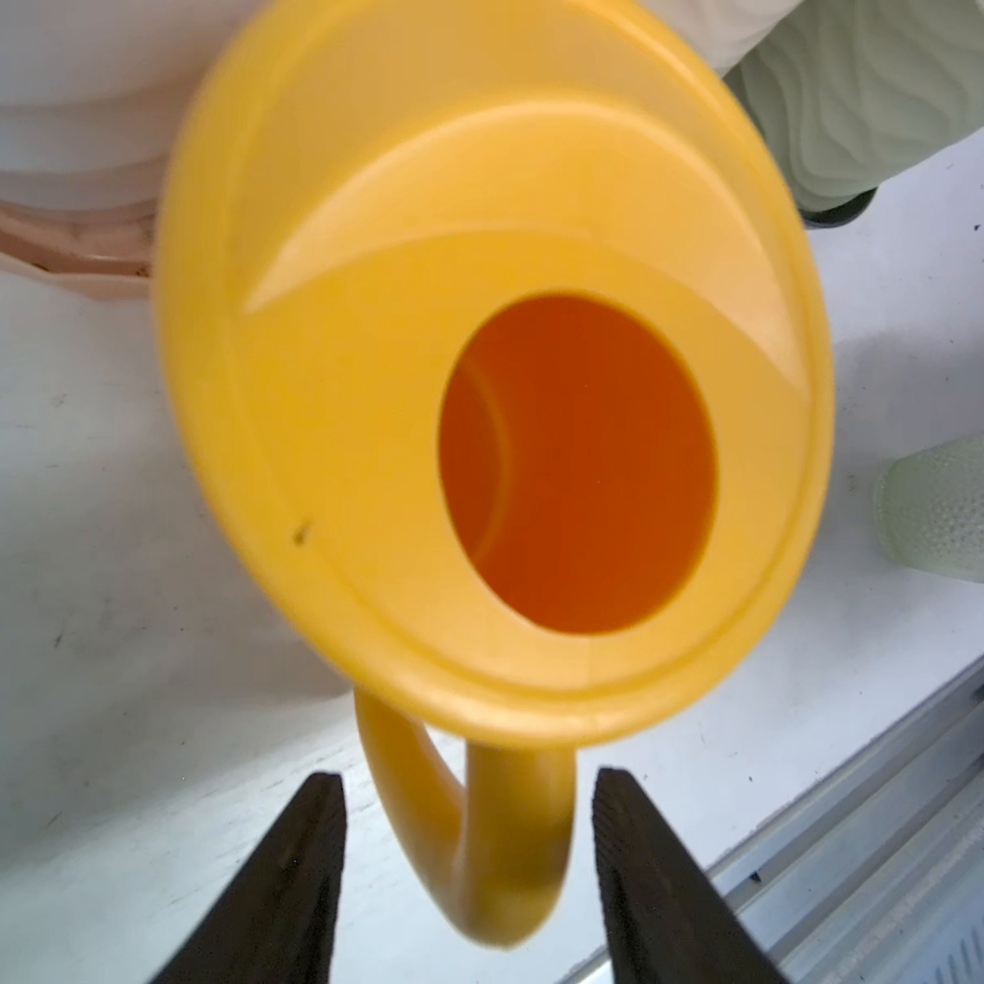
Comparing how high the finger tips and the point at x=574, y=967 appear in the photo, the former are higher.
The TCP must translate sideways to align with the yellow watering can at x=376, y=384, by 0.4 inches left.
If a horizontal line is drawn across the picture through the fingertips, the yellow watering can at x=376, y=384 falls above it.
